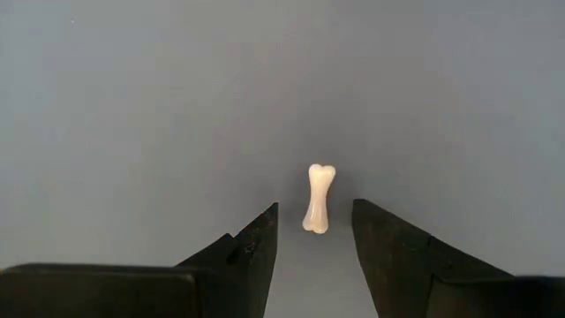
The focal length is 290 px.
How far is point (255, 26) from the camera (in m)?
0.094
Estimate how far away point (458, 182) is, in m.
0.096
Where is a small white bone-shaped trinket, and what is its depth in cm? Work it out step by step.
Location: (320, 172)
Endpoints: (314, 231), (322, 166)
Size in the image = √((322 - 314)² + (231 - 166)²) = 65 px
Physical size ≈ 2.3 cm
Depth = focal length · physical size / size in the image = 290 · 2.3 / 65 = 10.3 cm
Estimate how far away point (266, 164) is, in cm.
10.0
